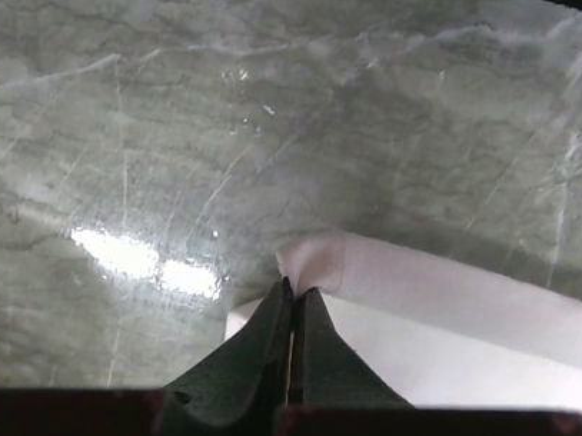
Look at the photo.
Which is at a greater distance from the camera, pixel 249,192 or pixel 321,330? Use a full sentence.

Of pixel 249,192 and pixel 321,330, the more distant from the viewpoint is pixel 249,192.

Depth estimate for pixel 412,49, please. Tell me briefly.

In camera coordinates, pixel 412,49 has a depth of 8.0 inches.

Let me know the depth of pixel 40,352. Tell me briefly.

The z-distance from the camera to pixel 40,352 is 9.1 inches.

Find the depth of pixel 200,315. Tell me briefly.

Judging by eye, pixel 200,315 is 9.0 inches from the camera.

